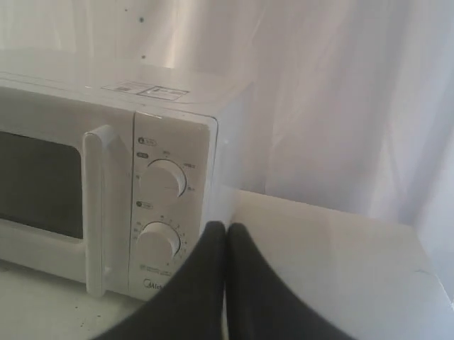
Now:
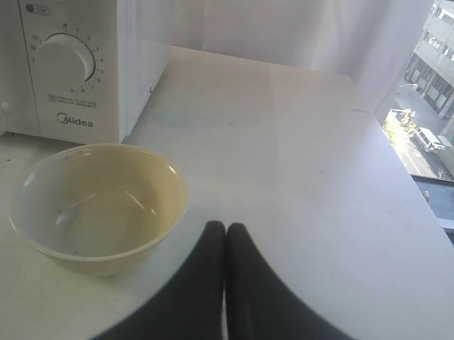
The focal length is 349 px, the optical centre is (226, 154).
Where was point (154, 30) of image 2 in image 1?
[227, 198]
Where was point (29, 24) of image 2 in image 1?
[136, 215]
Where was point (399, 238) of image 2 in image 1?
out of view
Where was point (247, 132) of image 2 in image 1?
[307, 293]
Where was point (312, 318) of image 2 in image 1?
on the gripper
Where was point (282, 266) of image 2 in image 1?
out of view
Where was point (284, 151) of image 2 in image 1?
[345, 320]
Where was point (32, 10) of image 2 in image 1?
[140, 205]
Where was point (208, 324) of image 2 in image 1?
on the gripper
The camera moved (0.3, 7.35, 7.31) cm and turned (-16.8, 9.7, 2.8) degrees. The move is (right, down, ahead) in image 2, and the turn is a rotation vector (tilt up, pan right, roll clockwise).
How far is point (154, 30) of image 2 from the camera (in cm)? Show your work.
In image 1: (227, 198)
Lens distortion: small
Without the rotation = (227, 198) rotated by (16.8, -9.7, -2.8) degrees = (166, 96)
Disparity in y = 96 − 30 = 66 px
Pixels from centre = 96 − 154 = -58 px
Depth = (focal length × move down − pixels from centre × move ahead) / disparity = (349 × 7.35 − (-58) × 7.31) / 66 = (2565.15 − (-423.98)) / 66 = 2989.13 / 66 = 45.3 cm
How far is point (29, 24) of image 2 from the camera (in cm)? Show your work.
In image 1: (136, 215)
Lens distortion: small
Without the rotation = (136, 215) rotated by (16.8, -9.7, -2.8) degrees = (71, 118)
Disparity in y = 118 − 24 = 94 px
Pixels from centre = 118 − 154 = -36 px
Depth = (focal length × move down − pixels from centre × move ahead) / disparity = (349 × 7.35 − (-36) × 7.31) / 94 = (2565.15 − (-263.16)) / 94 = 2828.31 / 94 = 30.1 cm
